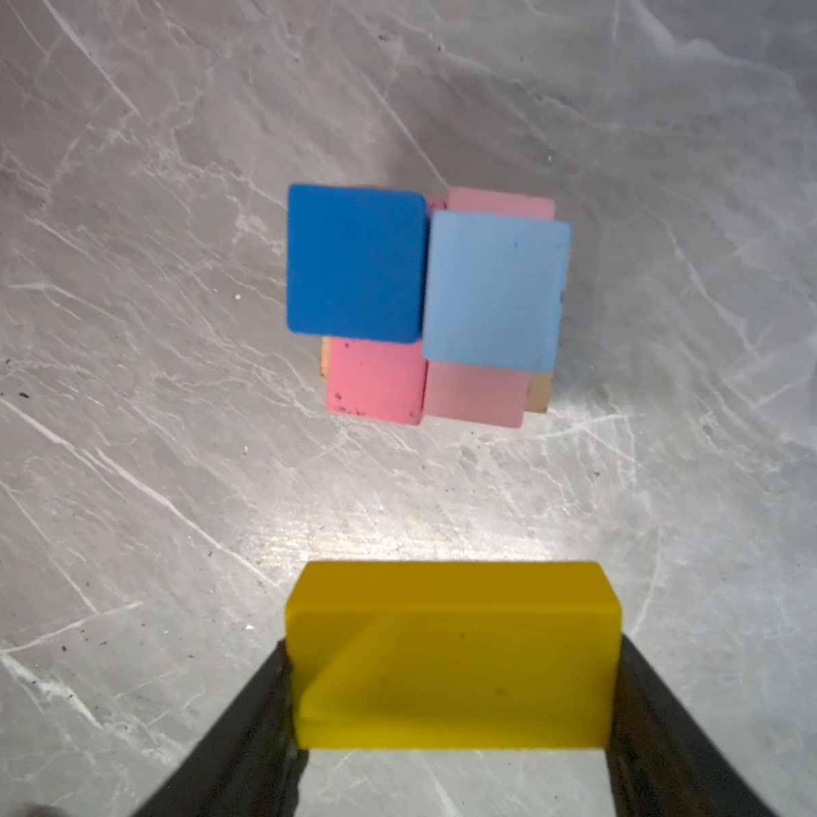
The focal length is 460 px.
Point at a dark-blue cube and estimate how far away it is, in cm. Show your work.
Position in the image: (355, 276)
Opposite edges: (287, 259), (423, 268)
Size in pixels = √((423 - 287)² + (268 - 259)²) = 136 px
Real size ≈ 3.0 cm
Depth = focal length × real size / size in pixels = 460 × 3.0 / 136 = 10.1 cm
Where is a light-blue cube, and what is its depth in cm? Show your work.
Position in the image: (495, 267)
Opposite edges: (426, 283), (561, 298)
Size in pixels = √((561 - 426)² + (298 - 283)²) = 136 px
Real size ≈ 2.9 cm
Depth = focal length × real size / size in pixels = 460 × 2.9 / 136 = 9.8 cm
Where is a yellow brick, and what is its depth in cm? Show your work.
Position in the image: (436, 653)
Opposite edges: (289, 655), (618, 655)
Size in pixels = 618 - 289 = 329 px
Real size ≈ 6.0 cm
Depth = focal length × real size / size in pixels = 460 × 6.0 / 329 = 8.4 cm
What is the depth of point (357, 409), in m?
0.136
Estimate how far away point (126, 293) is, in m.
0.165
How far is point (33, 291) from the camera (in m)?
0.167
